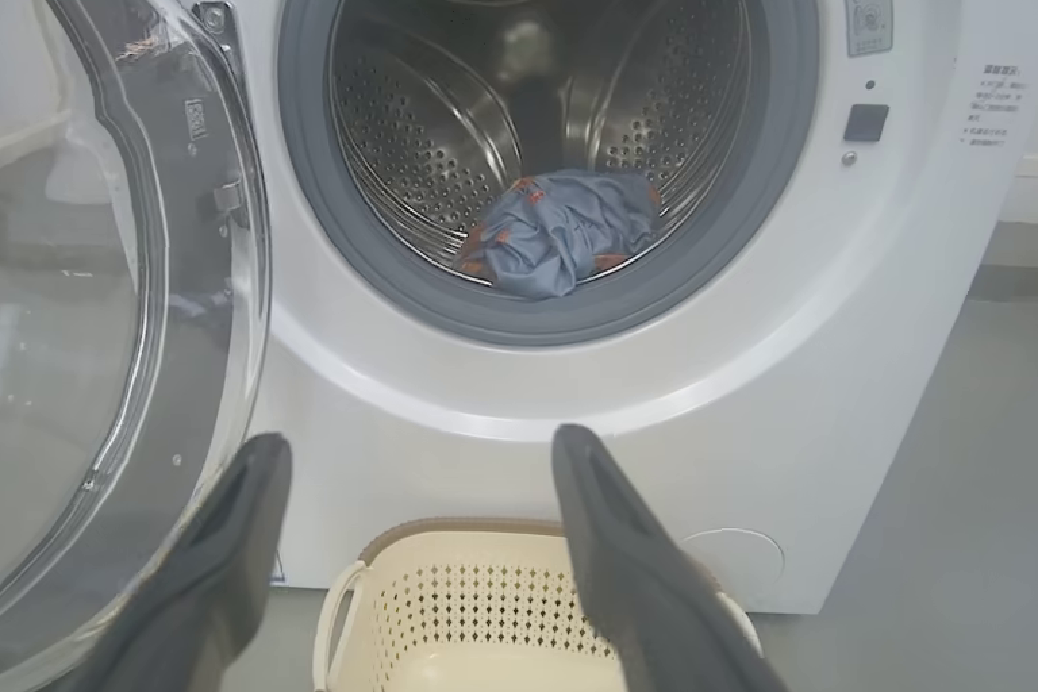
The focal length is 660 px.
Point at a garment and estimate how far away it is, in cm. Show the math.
Pixel: (569, 220)
Edge pixels: (474, 275), (645, 178)
Apparent size = √((645 - 474)² + (275 - 178)²) = 197 px
True size ≈ 17.1 cm
Depth = focal length × true size / apparent size = 660 × 17.1 / 197 = 57.3 cm
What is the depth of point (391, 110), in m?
0.708
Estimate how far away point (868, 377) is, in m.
0.467
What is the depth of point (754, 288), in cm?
46.0
